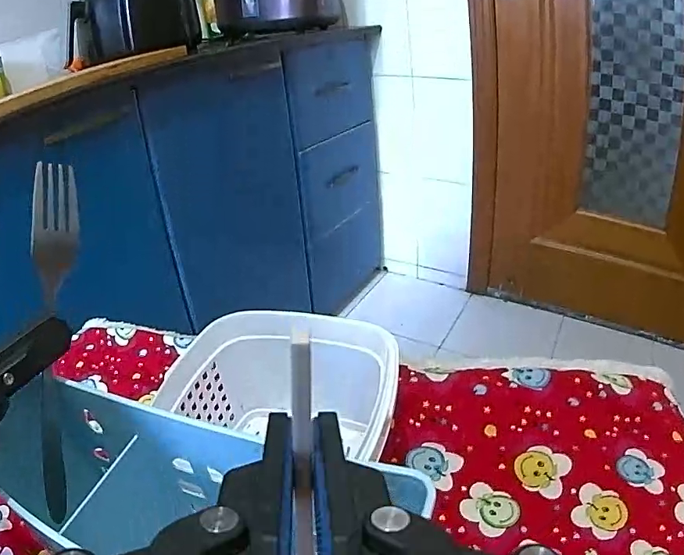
Find out if the blue organizer tray at (141, 465) is farther than 40 cm from the camera
(yes/no)
=> no
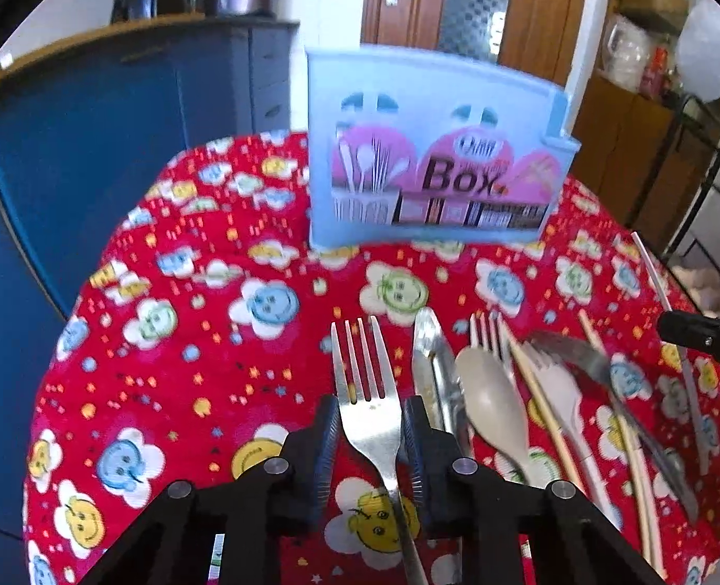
Find out if the beige spoon at (491, 396) is farther than 6 cm from the camera
(yes/no)
=> yes
